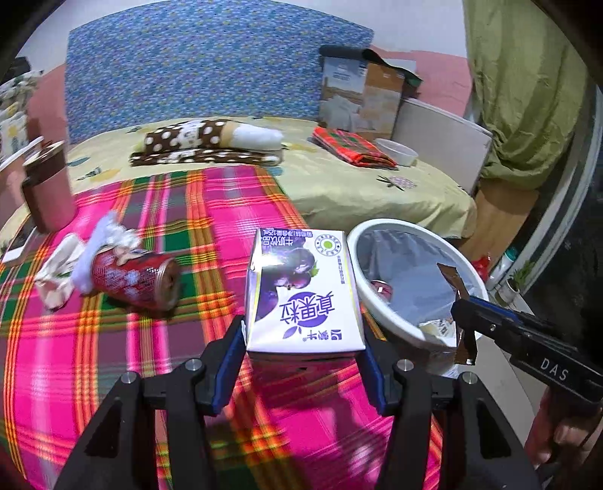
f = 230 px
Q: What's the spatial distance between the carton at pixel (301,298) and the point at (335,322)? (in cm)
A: Approx. 1.8 cm
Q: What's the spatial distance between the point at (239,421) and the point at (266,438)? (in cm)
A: Approx. 2.3 cm
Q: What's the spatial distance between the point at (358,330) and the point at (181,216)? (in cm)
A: Approx. 29.1 cm
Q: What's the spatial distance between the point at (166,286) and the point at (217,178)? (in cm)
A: Approx. 27.5 cm
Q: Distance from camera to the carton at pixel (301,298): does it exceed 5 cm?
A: Yes
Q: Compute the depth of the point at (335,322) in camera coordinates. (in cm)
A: Approx. 9.5 cm
